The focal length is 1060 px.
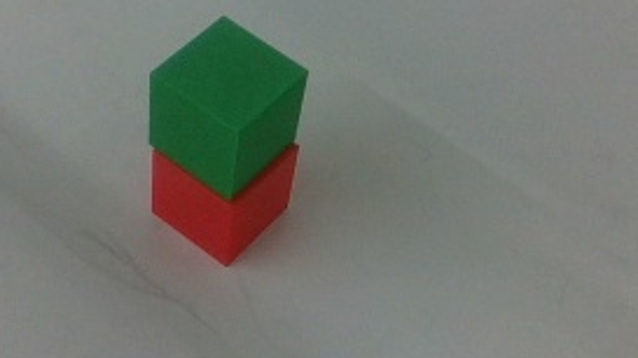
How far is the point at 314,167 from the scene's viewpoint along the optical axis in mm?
582

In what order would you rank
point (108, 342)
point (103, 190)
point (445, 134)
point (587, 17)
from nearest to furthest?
point (108, 342) → point (103, 190) → point (445, 134) → point (587, 17)

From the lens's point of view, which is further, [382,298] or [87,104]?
[87,104]

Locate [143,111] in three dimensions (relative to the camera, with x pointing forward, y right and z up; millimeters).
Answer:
(586, -98, 38)

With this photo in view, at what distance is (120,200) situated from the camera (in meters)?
0.549

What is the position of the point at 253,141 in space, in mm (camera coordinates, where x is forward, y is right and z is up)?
(466, -29, 17)

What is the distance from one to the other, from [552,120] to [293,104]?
216mm

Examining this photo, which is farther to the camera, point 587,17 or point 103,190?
point 587,17

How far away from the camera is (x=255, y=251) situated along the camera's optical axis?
0.543m

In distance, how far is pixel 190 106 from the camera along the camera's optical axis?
0.451 m

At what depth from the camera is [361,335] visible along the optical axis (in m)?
0.524

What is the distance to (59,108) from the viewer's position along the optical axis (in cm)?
57.9

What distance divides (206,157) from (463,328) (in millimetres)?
161

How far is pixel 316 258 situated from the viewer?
54.7cm

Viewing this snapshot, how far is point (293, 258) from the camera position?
1.786 ft

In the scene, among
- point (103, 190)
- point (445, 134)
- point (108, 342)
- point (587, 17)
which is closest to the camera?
point (108, 342)

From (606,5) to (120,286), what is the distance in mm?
375

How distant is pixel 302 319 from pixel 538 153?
182 millimetres

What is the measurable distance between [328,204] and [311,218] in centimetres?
1.3

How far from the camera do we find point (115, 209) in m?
0.545

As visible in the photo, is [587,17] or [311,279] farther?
[587,17]

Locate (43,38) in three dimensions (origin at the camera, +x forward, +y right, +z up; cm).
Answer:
(60.7, -16.0, 8.1)
